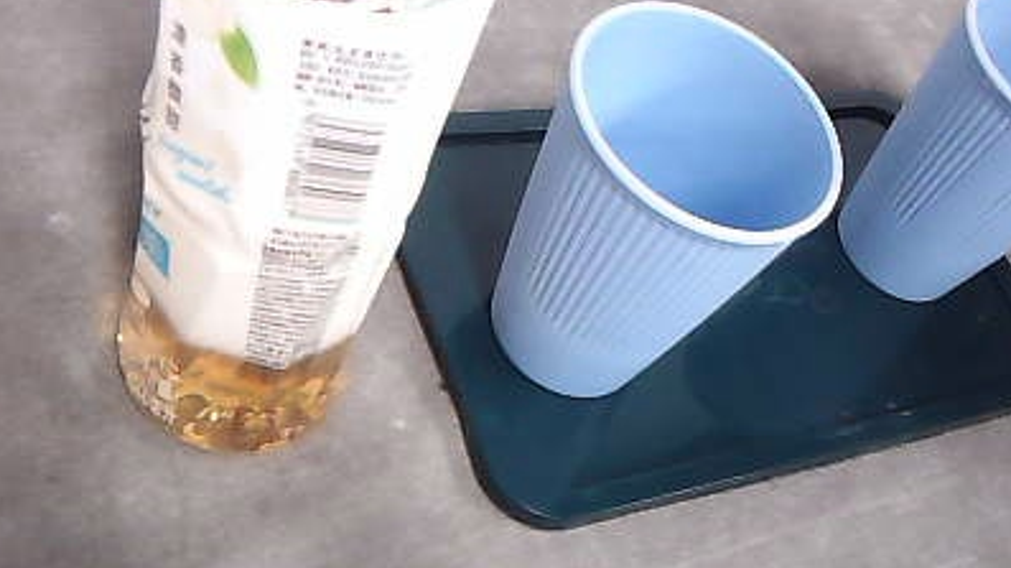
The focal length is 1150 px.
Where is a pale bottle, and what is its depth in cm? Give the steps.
Location: (304, 110)
Edges: (144, 105), (437, 139)
Apparent span = sqrt((437 - 144)**2 + (139 - 105)**2) = 295 px
Real span ~ 6.2 cm
Distance from the camera = focal length * real span / apparent span = 1150 * 6.2 / 295 = 24.2 cm
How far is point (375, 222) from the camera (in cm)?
25.8
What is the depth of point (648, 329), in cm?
34.6
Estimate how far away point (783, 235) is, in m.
0.306
